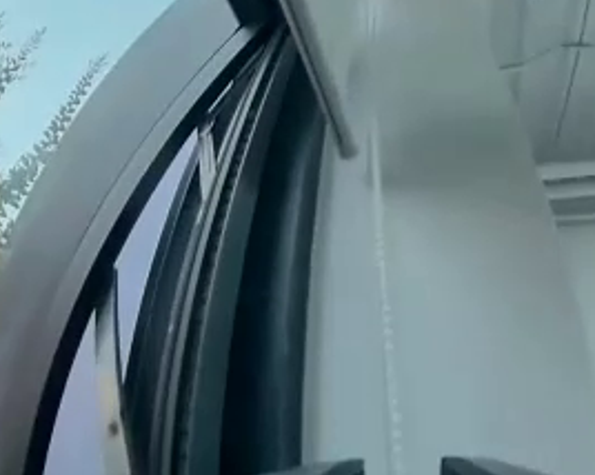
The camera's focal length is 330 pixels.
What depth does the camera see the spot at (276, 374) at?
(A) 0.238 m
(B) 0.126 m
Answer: (A) 0.238 m
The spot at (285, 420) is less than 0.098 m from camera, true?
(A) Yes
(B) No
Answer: (B) No
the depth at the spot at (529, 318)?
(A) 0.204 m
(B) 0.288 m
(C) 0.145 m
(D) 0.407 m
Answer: (A) 0.204 m
